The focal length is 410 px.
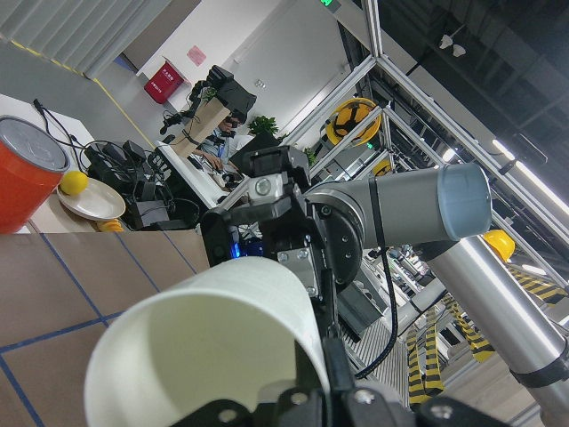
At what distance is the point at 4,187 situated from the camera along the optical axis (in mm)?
812

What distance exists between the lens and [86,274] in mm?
911

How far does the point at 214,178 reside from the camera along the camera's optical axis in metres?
2.692

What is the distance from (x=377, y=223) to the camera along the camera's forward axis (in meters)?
0.413

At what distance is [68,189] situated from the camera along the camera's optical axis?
45.84 inches

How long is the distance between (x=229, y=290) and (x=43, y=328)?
73.7 cm

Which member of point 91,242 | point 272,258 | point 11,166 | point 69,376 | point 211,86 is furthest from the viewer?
point 211,86

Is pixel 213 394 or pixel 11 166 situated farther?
pixel 11 166

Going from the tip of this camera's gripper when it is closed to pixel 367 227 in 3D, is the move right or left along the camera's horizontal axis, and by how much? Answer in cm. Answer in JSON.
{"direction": "right", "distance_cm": 6.9}

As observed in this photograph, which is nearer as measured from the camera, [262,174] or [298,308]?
[298,308]

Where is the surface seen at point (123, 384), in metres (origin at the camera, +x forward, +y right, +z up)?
(0.150, -0.060, -0.062)

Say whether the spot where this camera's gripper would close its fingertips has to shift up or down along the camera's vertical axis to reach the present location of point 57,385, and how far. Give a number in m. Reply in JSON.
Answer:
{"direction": "down", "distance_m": 0.217}

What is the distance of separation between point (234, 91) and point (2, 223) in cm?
176.6

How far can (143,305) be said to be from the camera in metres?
0.143

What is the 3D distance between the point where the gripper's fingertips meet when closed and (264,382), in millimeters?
43

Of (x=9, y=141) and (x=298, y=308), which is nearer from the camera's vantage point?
(x=298, y=308)

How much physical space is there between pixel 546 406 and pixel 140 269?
3.015 feet

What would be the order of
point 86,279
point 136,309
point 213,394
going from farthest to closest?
point 86,279
point 213,394
point 136,309

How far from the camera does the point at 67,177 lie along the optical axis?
1153 millimetres

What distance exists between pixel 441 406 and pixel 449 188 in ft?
1.060

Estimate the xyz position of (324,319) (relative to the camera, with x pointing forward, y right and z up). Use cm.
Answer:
(26.6, 2.4, -6.8)

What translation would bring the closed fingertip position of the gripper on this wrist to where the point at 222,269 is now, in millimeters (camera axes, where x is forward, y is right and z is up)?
(3, -38, 36)

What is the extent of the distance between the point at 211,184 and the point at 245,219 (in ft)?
7.753

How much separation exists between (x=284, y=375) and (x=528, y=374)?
0.449 metres

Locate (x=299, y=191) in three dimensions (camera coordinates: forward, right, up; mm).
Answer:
(240, 7, 14)

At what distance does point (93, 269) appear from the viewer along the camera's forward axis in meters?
0.940

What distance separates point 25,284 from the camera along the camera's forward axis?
0.759m
